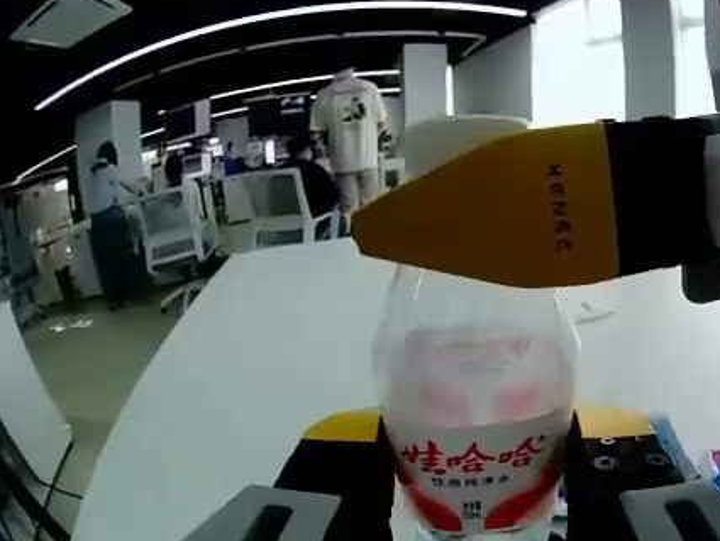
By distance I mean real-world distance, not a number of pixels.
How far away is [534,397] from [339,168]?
262.2 cm

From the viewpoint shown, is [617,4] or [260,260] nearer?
[260,260]

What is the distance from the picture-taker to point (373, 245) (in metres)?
0.073

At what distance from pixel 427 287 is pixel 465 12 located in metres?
5.286

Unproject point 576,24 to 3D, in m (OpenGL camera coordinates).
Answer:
(2.095, 2.679, -2.637)

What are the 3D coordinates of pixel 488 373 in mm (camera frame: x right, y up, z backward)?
(28, -24, -76)

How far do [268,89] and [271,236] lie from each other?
4.234 meters

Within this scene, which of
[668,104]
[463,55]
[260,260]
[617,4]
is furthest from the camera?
[463,55]

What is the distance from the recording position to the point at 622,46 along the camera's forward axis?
2.064 metres

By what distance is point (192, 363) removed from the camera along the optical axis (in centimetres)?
50.2

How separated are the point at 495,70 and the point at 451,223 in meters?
5.718

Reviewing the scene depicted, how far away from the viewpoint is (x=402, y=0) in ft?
10.218

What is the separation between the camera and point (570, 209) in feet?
0.163

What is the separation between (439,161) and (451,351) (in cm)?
4.3

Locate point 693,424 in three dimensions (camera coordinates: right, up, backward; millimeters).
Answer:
(309, -164, -211)

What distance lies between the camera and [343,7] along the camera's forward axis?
3.200 m

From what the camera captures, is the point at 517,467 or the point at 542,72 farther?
the point at 542,72

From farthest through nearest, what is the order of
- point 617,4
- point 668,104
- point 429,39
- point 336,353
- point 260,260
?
point 429,39, point 617,4, point 668,104, point 260,260, point 336,353

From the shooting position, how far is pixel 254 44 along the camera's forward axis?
4.333 m

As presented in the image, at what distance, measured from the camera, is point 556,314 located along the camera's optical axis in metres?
0.079

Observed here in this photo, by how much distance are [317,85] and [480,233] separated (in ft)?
20.760

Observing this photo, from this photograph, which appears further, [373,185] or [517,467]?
[373,185]

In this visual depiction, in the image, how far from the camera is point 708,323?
1.100 feet
